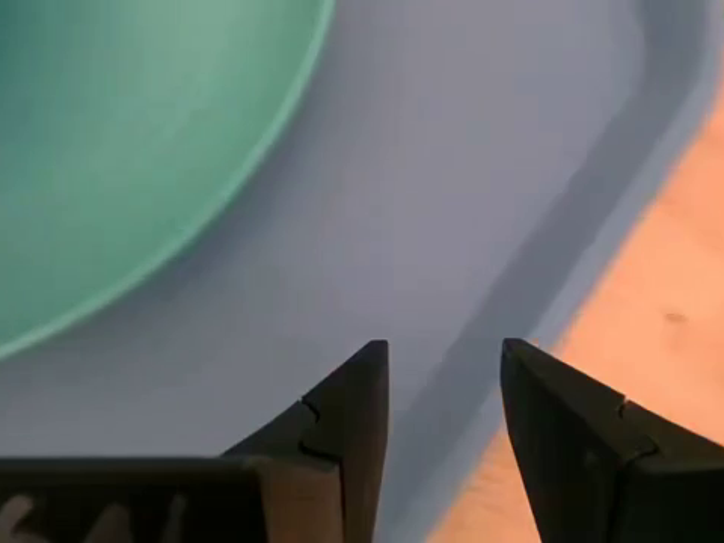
1. Estimate the distance between the camera and the spot at (162, 343). Give it in mm. Answer in a sentence.
The spot at (162, 343) lies at roughly 151 mm from the camera.
2. Give an estimate of the distance between the spot at (293, 414) and the spot at (477, 70). Give it in mm. Answer in a sentence.
Going straight from the spot at (293, 414) to the spot at (477, 70) covers 153 mm.
3. Where along the depth axis is the spot at (592, 225), counting from the camera in mm? Answer in a sentence.
The distance from the camera to the spot at (592, 225) is 162 mm.
4. In this picture, how far from the camera is the spot at (569, 115) in mm? Answer in a sentence.
From where the picture was taken, the spot at (569, 115) is about 184 mm away.
5. Of the spot at (293, 414) and the spot at (471, 128), is the latter farther from the camera? Yes or no?
Yes.
